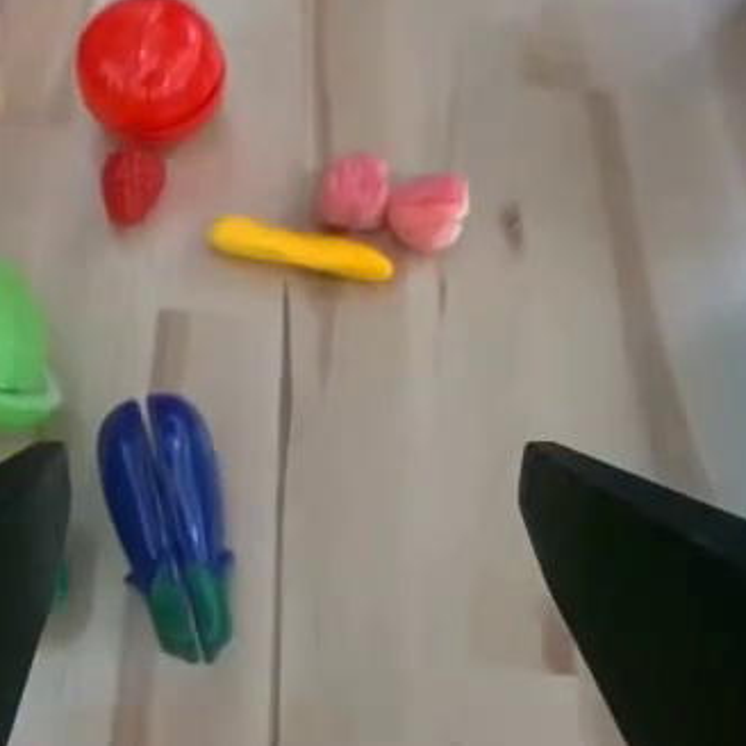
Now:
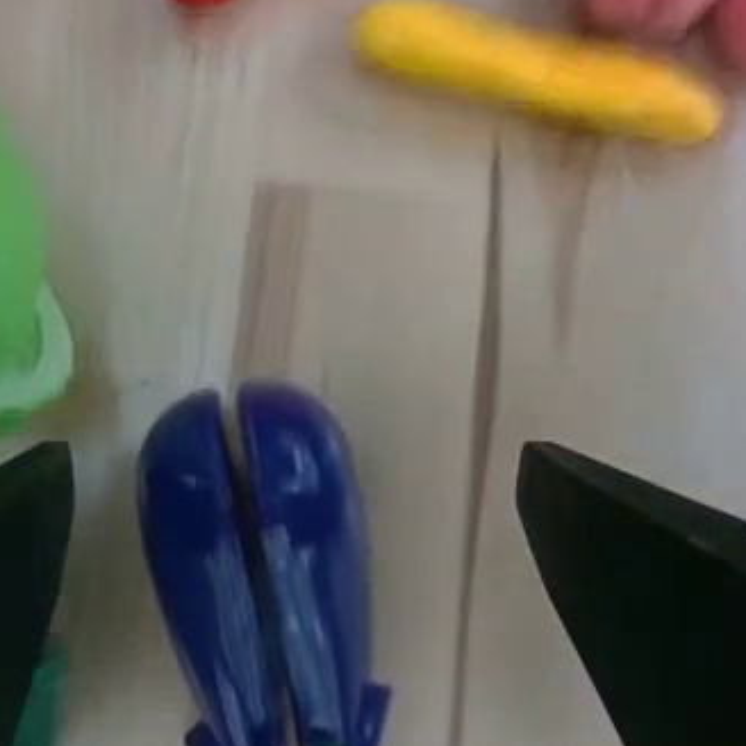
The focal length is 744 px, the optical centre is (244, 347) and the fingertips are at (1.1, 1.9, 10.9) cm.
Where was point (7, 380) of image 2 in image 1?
[31, 397]
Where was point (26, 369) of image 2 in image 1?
[40, 395]
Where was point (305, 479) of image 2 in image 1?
[182, 436]
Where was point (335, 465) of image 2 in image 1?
[200, 436]
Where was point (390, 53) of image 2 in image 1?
[224, 244]
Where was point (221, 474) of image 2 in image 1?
[140, 435]
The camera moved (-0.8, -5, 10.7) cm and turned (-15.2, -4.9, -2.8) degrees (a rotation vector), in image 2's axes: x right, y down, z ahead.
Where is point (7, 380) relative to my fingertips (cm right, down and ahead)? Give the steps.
Same point in image 1: (31, 397)
Lens distortion: small
Corrected for the turn = (31, 397) rotated by (15.2, 4.9, 2.8) degrees = (98, 190)
Disparity in y = 190 - 380 = -190 px
Pixels from centre = 190 - 347 = -157 px
Depth = (focal length * move down - pixels from centre * move ahead) / disparity = (744 * (-5) - (-157) * 10.7) / (-190) = (-3720 - (-1679.9)) / (-190) = -2040.1 / (-190) = 10.7 cm
Right of the camera = (x - centre x) * depth / focal length = (7 - 244) * 10.7 / 744 = -3.4 cm
Down from the camera = (y - centre y) * depth / focal length = (380 - 347) * 10.7 / 744 = 0.5 cm
Offset = (right, down, depth) - fingertips = (-3.4, 0.5, 10.7) - (1.1, 1.9, 10.9) = (-4.5, -1.4, -0.2) cm
Would closing now pinch that exact spot? maybe
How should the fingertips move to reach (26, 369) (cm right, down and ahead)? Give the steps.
Same point in image 1: (40, 395)
Lens distortion: small
Corrected for the turn = (40, 395) rotated by (15.2, 4.9, 2.8) degrees = (107, 188)
Disparity in y = 188 - 369 = -181 px
Pixels from centre = 188 - 347 = -159 px
Depth = (focal length * move down - pixels from centre * move ahead) / disparity = (744 * (-5) - (-159) * 10.7) / (-181) = (-3720 - (-1701.3)) / (-181) = -2018.7 / (-181) = 11.2 cm
Right of the camera = (x - centre x) * depth / focal length = (26 - 244) * 11.2 / 744 = -3.3 cm
Down from the camera = (y - centre y) * depth / focal length = (369 - 347) * 11.2 / 744 = 0.3 cm
Offset = (right, down, depth) - fingertips = (-3.3, 0.3, 11.2) - (1.1, 1.9, 10.9) = (-4.4, -1.6, 0.3) cm
Would closing now pinch that exact spot? maybe
